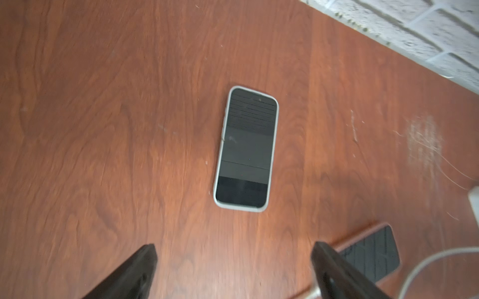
**What's your best estimate of how long the phone at (x=242, y=187) is?**
15.1 centimetres

**Quick one: is the phone at (x=242, y=187) under 20 centimetres wide?**
Yes

**Please report the distance between the lens and the phone at (x=242, y=187).**
21.3 centimetres

